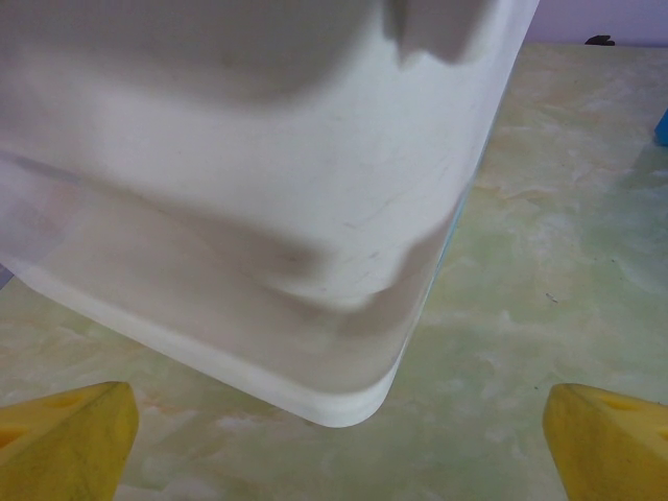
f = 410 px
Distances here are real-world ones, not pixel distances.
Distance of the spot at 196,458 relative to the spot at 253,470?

Roughly 0.9 in

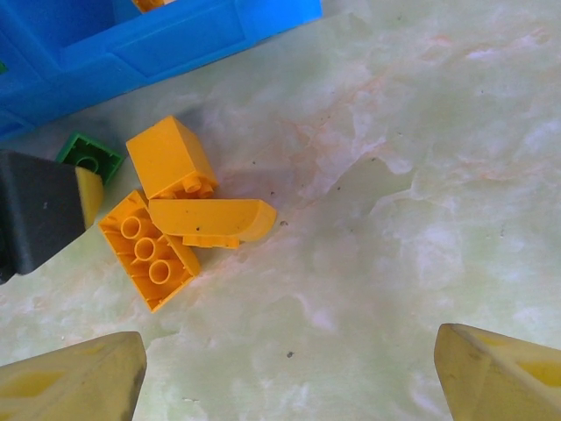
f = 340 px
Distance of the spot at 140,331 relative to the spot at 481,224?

Roughly 8.0 in

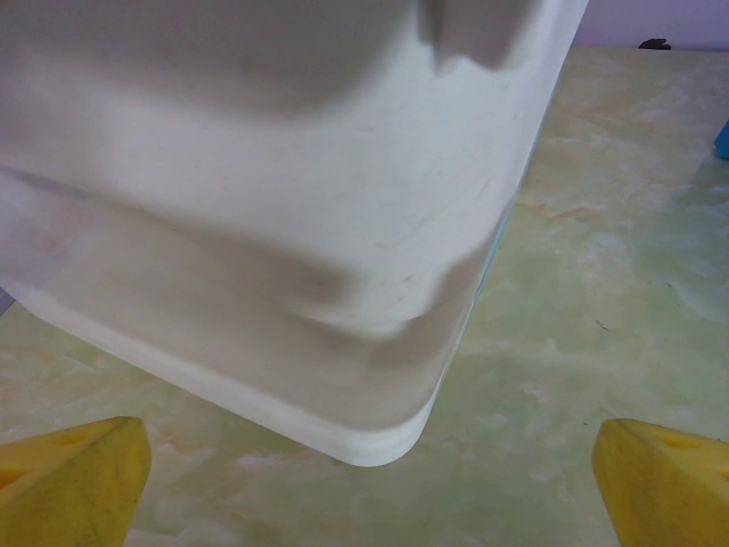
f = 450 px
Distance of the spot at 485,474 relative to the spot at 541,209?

Roughly 5.7 in

